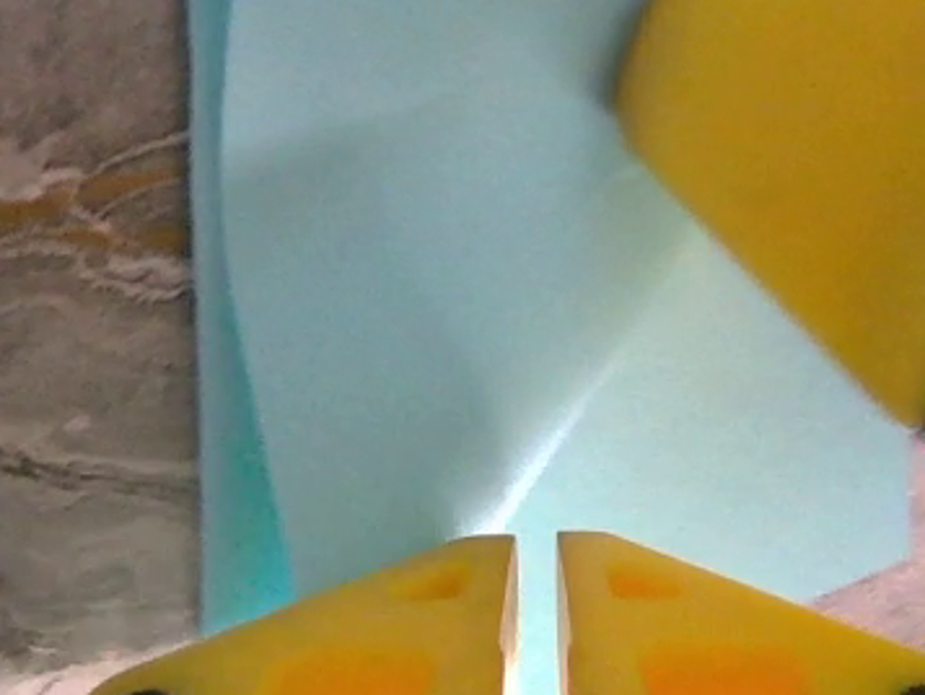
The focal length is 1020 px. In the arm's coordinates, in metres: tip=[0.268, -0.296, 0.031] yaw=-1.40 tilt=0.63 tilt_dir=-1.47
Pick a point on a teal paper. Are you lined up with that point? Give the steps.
Teal paper: pixel (496, 335)
Going straight down, the gripper lands at: (439, 488)
Gap right in the picture ≈ 0.008 m
Gap up in the picture ≈ 0.016 m
Picture right, in the arm's axes = (cos(yaw), sin(yaw)) = (cos(-1.40), sin(-1.40)) = (0.170, -0.985)
Picture up, in the arm's axes = (-sin(yaw), cos(yaw)) = (0.985, 0.170)
Move = gap right × picture right + gap up × picture up = 0.008 × (0.170, -0.985) + 0.016 × (0.985, 0.170) = (0.017, -0.005) m
New position = tip + move = (0.268, -0.296) + (0.017, -0.005) = (0.285, -0.301) m
Length of the move = √(0.017² + (-0.005)²) = 0.018 m
Lined up (within 0.02 m)? 0.018 < 0.02, so yes
